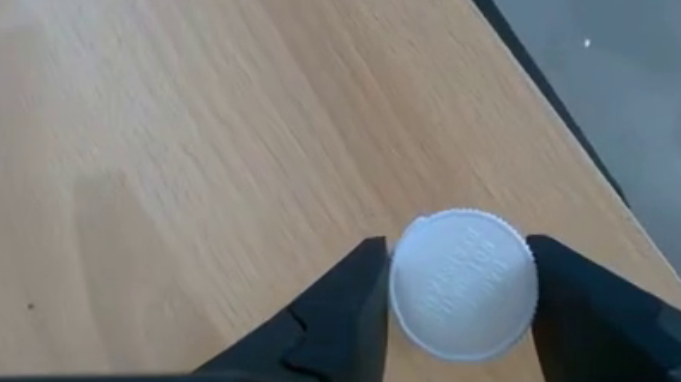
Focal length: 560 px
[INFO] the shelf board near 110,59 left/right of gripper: left
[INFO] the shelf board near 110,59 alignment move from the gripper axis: left 10.0 cm, up 2.7 cm
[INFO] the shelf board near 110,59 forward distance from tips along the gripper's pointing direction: 6.7 cm
